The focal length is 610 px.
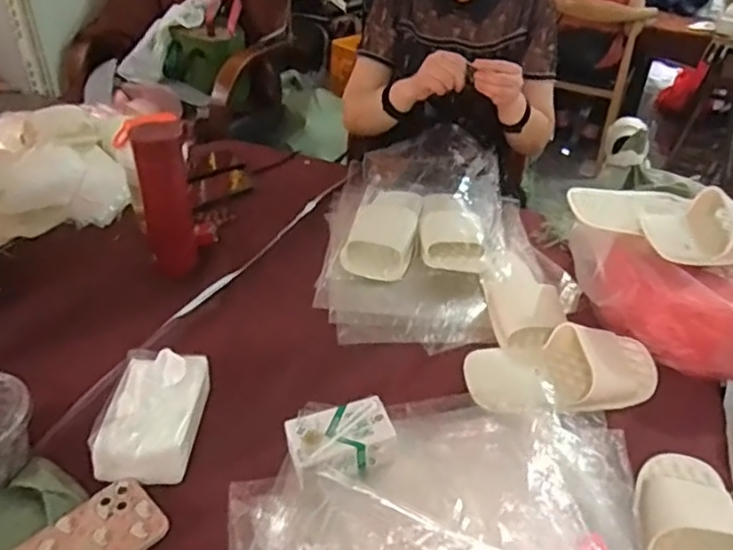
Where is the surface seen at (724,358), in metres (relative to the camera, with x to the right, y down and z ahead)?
(0.456, 0.106, 0.753)

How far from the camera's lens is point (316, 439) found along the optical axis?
65.0 cm

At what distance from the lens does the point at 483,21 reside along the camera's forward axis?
1155 millimetres

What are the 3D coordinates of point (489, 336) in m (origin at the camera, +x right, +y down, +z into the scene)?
(0.172, 0.085, 0.841)

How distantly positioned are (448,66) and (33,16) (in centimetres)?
141.1

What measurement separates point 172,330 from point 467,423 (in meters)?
0.399

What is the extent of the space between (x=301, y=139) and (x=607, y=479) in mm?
1625

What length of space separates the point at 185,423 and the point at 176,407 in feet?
0.066

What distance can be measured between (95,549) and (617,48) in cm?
225.1

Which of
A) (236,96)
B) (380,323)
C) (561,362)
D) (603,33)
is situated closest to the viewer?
(561,362)

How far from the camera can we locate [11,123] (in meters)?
1.231

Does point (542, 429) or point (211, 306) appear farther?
point (211, 306)

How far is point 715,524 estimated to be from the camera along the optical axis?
606 millimetres

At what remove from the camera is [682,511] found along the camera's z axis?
61.9 centimetres

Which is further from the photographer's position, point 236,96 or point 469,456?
point 236,96

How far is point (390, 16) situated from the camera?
119.8 cm

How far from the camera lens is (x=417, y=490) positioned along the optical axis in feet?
2.054

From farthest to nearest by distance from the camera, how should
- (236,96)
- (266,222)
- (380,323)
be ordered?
1. (236,96)
2. (266,222)
3. (380,323)

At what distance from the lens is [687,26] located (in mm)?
2223

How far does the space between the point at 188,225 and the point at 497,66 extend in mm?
547

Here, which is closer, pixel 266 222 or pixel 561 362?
pixel 561 362

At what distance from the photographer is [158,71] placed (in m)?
1.821

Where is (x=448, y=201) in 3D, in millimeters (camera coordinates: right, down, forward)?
(139, -125, 1033)
